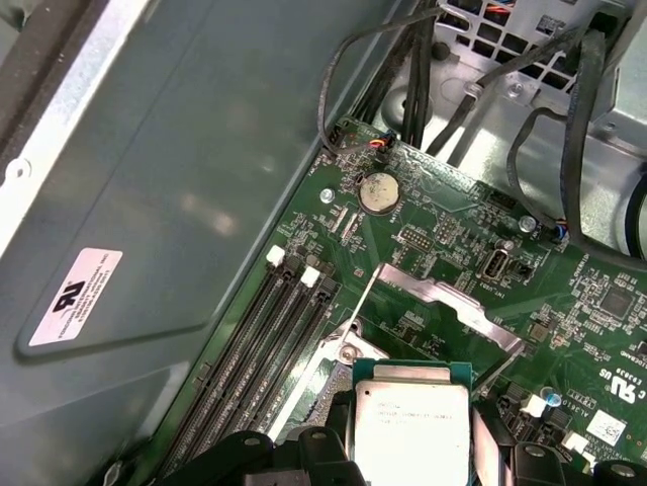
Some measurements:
What is the distance between the camera and the point at (230, 308)?

~0.214 m.

What is the distance between the camera and the point at (385, 266)?

~0.157 m.

What is the distance between the camera and the point at (448, 60)?

~0.225 m.

What is the distance between the camera and the point at (188, 216)?

~0.140 m.

What is the distance between the camera and the point at (216, 130)?

~0.128 m.

What is the distance between the camera and the point at (554, 256)?

~0.191 m.

Give me the range from the camera to the point at (22, 165).

~0.070 m.

In three-dimensional space, how far apart are the point at (216, 130) and the point at (230, 308)?

~0.111 m.

